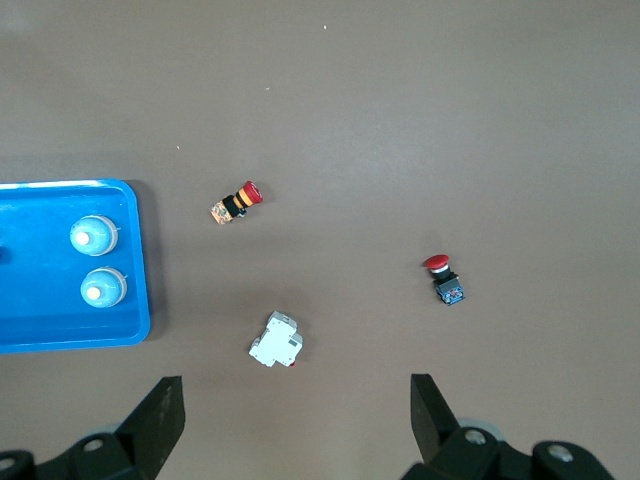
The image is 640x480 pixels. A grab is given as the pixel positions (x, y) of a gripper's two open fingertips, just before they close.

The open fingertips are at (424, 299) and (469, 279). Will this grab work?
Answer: Yes

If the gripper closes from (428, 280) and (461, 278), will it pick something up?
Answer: Yes

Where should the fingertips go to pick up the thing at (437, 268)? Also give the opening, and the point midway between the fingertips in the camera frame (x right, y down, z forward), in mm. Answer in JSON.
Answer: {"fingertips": [[427, 285], [458, 271]], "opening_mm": 58, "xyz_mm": [201, 61, 644]}

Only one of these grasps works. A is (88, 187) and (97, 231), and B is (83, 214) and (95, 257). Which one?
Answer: B

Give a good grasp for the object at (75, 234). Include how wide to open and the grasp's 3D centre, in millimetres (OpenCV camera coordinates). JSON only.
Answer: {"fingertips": [[89, 209], [104, 259]], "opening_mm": 80, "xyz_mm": [-351, -10, 598]}

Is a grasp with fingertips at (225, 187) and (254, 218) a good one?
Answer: Yes

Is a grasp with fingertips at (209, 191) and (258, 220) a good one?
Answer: Yes

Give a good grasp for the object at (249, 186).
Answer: [[228, 189], [249, 219]]

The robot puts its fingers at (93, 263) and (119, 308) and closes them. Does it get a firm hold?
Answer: Yes

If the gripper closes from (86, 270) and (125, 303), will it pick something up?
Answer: Yes

